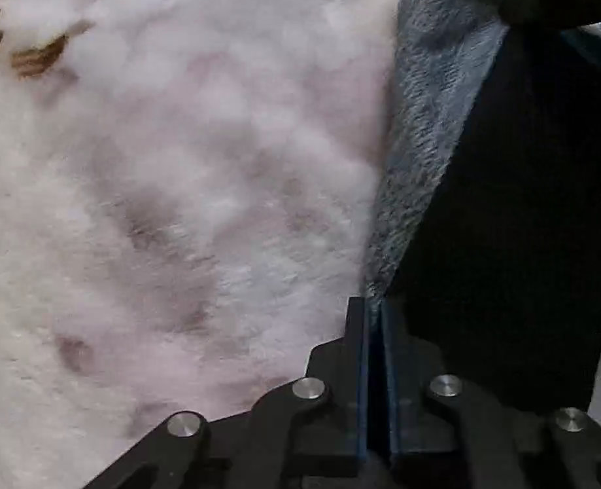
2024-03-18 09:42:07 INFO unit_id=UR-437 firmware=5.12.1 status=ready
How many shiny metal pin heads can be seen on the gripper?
Four pin heads
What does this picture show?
A black gripper with its jaws close together is in front of a fluffy, pale pinkish-white surface, with grey textured material and a large black area on the right.
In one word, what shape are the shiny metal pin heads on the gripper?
Round
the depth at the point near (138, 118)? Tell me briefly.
The depth is 11.5 cm.
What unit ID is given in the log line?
The unit ID is UR-437.
